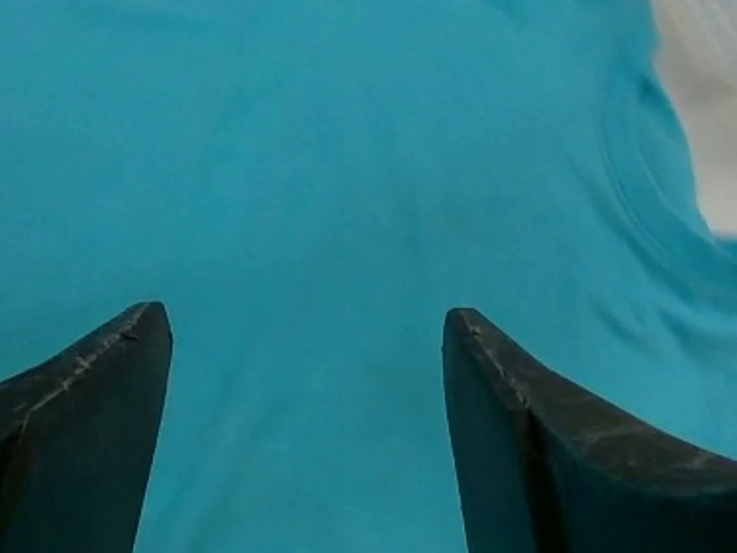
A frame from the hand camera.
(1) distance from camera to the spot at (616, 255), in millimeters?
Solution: Approx. 382 millimeters
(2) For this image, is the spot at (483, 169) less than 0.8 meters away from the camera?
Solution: Yes
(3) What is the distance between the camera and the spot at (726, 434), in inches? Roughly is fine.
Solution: Approx. 15 inches
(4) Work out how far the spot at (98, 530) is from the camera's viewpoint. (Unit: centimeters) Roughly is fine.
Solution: Approx. 11 centimeters
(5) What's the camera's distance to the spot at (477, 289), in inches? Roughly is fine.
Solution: Approx. 14 inches
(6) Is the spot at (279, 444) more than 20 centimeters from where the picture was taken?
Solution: Yes
